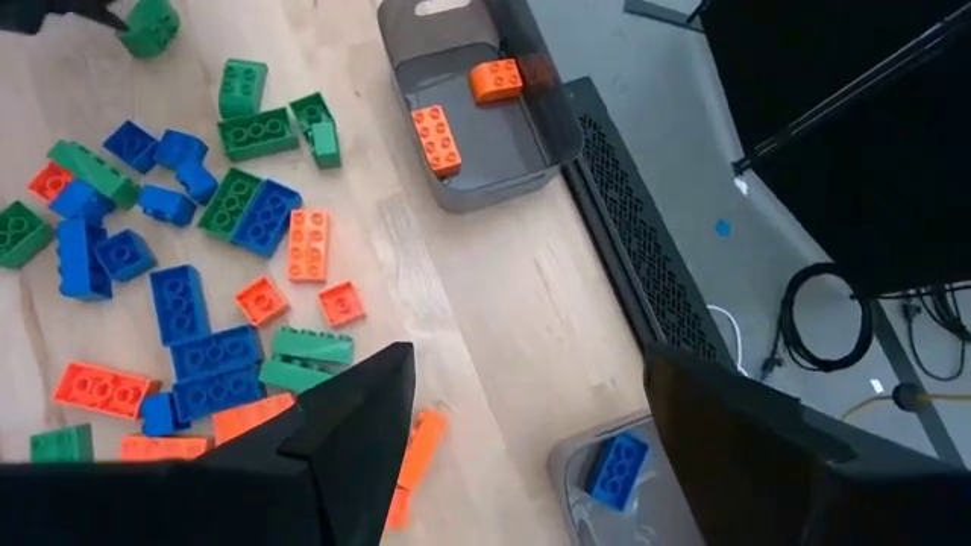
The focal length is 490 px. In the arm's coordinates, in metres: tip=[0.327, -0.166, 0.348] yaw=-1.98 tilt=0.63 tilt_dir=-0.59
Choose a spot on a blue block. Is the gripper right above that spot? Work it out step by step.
Blue block: pixel (615, 469)
Where the gripper would land: (449, 394)
Error right in the image ≈ 0.141 m
Error up in the image ≈ -0.062 m
Image right, in the arm's axes = (cos(yaw), sin(yaw)) = (cos(-1.98), sin(-1.98)) = (-0.398, -0.917)
Image up, in the arm's axes = (-sin(yaw), cos(yaw)) = (0.917, -0.398)
Move = error right * image right + error up * image up = 0.141 * (-0.398, -0.917) + (-0.062) * (0.917, -0.398) = (-0.113, -0.105) m
Goal = tip + move = (0.327, -0.166) + (-0.113, -0.105) = (0.214, -0.271) m
Length of the move = sqrt((-0.113)^2 + (-0.105)^2) = 0.154 m
Lined up (within 0.02 m)? 0.154 >= 0.02, so no
